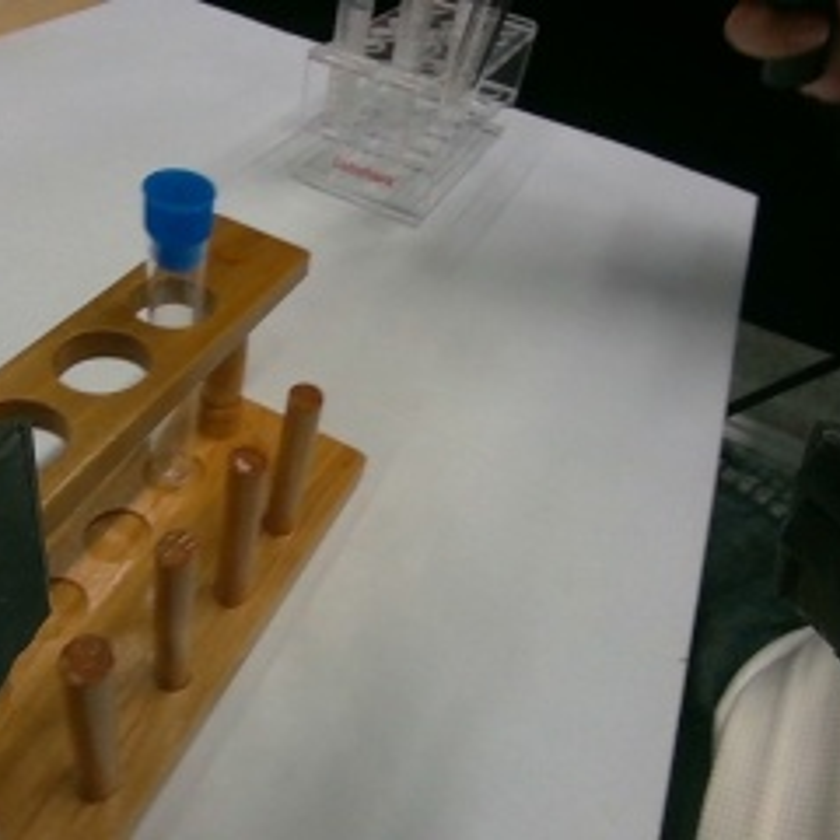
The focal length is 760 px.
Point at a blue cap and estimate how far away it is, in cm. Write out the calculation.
Position in the image: (176, 187)
Edges: (180, 169), (180, 267)
Size in pixels = 267 − 169 = 98 px
Actual size ≈ 2.2 cm
Distance from the camera = focal length × actual size ÷ size in pixels = 760 × 2.2 ÷ 98 = 17.1 cm
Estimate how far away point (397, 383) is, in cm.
32.2
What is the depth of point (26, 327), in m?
0.310
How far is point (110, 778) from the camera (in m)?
0.169
